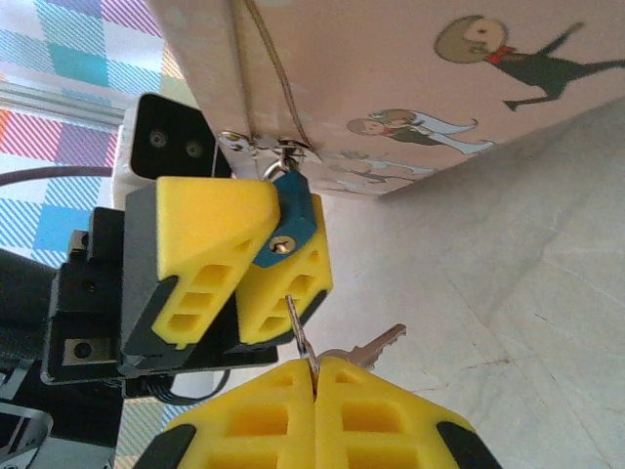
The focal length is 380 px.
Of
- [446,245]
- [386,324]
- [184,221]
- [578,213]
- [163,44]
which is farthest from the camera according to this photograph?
[163,44]

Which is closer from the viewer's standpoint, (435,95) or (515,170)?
(435,95)

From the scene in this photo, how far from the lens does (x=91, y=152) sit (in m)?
0.773

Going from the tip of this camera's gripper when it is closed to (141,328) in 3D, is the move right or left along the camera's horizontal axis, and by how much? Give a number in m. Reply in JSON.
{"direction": "left", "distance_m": 0.053}

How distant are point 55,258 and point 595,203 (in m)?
0.804

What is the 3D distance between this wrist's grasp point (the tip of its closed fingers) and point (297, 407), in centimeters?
2.5

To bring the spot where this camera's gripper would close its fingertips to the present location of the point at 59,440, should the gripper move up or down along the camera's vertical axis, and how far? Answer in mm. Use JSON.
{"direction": "down", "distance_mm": 73}

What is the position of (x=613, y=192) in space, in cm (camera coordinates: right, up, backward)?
(10.0, 1.4, -12.4)

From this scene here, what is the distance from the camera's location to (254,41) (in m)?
0.073

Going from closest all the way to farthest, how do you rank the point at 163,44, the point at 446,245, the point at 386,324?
1. the point at 446,245
2. the point at 386,324
3. the point at 163,44

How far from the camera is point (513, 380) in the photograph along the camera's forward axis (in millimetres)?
148

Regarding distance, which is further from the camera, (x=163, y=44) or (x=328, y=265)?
(x=163, y=44)

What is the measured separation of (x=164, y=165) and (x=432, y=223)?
0.139 m

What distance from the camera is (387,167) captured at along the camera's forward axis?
0.521 feet

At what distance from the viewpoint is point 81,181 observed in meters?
0.753

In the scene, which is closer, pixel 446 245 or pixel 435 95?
pixel 435 95

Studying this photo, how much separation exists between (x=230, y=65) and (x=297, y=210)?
44mm

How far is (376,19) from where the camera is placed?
0.063 meters

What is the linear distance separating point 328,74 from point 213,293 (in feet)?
0.243

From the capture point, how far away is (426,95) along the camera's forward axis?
0.089 m

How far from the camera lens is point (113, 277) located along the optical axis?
153mm

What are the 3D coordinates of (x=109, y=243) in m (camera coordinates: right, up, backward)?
(-0.080, -0.003, -0.154)

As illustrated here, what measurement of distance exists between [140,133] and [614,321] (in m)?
0.196

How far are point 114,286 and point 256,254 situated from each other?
0.232 ft

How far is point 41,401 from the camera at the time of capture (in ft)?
0.683

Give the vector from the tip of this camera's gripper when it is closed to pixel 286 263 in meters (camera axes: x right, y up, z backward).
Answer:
(-0.009, 0.026, -0.040)

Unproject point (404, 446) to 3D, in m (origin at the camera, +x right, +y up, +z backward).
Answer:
(0.015, -0.032, -0.059)
